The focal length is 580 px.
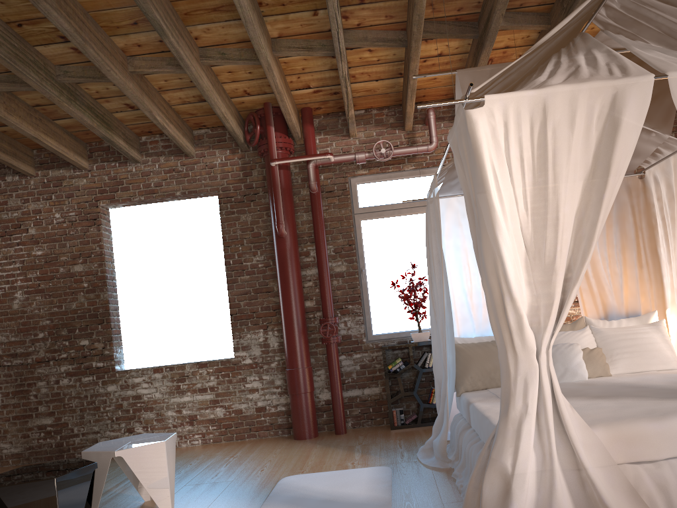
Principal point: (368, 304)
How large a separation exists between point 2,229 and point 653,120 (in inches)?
252

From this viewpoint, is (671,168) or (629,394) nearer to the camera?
(629,394)

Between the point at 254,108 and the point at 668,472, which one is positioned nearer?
the point at 668,472

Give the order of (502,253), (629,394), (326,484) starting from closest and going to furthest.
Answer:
(502,253), (629,394), (326,484)

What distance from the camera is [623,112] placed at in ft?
8.68

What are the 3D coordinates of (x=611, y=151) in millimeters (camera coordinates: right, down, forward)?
(1104, -692, 2643)

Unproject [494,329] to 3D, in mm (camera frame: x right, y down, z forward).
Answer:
(609, 117, 2786)

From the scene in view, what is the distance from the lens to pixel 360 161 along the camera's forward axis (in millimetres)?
5850

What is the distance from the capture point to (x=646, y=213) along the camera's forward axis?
4881 millimetres

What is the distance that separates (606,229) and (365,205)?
8.27ft

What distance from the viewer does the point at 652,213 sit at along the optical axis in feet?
15.9

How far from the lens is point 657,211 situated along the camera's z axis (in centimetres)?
477

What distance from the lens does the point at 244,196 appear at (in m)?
6.27

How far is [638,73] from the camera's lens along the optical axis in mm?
2689

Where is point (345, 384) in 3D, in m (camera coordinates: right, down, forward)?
(-0.23, 0.85, 6.19)

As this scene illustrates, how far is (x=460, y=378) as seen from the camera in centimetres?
455

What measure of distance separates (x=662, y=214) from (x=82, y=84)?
501 cm

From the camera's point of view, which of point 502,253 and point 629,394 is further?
point 629,394

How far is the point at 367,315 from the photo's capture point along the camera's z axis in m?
6.27

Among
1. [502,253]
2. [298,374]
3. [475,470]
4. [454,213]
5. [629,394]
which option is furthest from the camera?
[298,374]

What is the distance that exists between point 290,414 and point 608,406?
371cm

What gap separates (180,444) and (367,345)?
225 cm

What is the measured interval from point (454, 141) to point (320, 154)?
2.77 m
